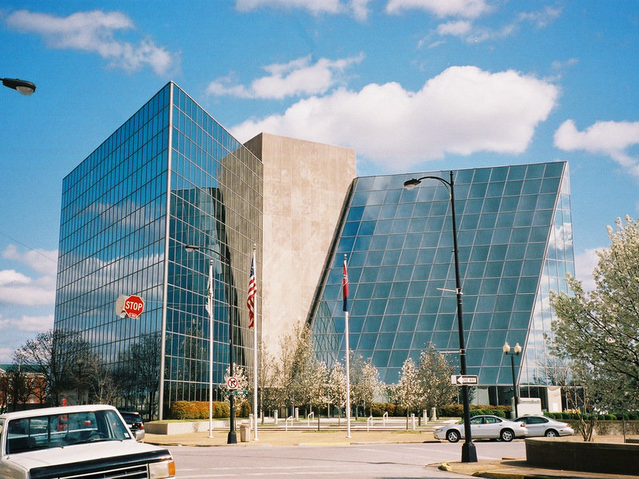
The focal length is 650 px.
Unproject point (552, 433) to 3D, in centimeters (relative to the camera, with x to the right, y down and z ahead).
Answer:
(1280, 1064, 3584)

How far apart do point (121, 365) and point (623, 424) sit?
123ft

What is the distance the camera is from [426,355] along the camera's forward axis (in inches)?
1893

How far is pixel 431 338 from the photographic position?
55.8 meters

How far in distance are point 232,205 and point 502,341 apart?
2642 centimetres

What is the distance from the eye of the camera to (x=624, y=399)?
584 inches

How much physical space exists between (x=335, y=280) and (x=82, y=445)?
5589 centimetres

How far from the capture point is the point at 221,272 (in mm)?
57575

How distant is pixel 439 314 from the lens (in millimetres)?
57668

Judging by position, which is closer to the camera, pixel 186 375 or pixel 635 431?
pixel 635 431

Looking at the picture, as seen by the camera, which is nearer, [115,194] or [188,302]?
[188,302]

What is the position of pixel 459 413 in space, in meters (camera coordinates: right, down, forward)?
(11.40, 14.10, 52.96)

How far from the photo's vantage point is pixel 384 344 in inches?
2256

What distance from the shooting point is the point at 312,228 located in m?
66.1

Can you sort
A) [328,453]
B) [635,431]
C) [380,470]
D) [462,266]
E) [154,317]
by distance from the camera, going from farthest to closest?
[462,266], [154,317], [635,431], [328,453], [380,470]

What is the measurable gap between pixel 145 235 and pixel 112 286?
8.35 meters

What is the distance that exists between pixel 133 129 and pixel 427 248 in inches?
1160

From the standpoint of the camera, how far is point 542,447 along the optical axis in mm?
19032

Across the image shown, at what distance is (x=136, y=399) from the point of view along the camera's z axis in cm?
4987

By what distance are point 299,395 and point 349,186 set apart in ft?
87.3

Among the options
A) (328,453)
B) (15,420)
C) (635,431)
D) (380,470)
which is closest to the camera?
(15,420)

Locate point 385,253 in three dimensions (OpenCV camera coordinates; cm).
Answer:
(645, 142, 6413)

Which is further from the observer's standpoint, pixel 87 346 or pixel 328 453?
pixel 87 346
